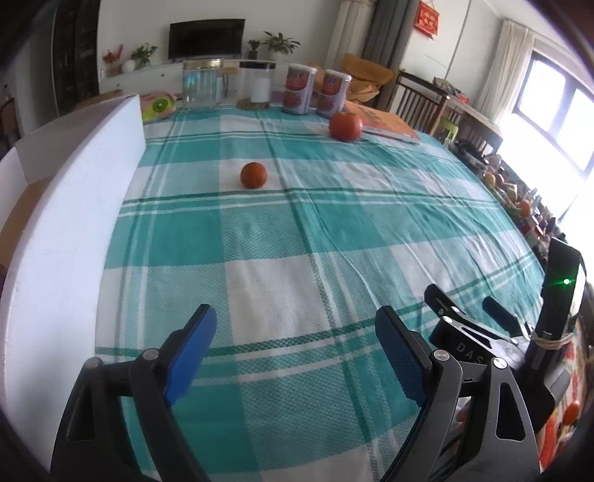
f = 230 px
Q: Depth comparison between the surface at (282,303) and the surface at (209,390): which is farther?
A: I'd go with the surface at (282,303).
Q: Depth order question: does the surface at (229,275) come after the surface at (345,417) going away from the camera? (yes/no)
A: yes
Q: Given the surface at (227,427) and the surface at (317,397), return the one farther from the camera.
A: The surface at (317,397).
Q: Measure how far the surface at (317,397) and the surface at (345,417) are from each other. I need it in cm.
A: Looks like 2.8 cm.
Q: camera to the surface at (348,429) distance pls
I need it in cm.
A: The surface at (348,429) sits about 12.3 cm away.
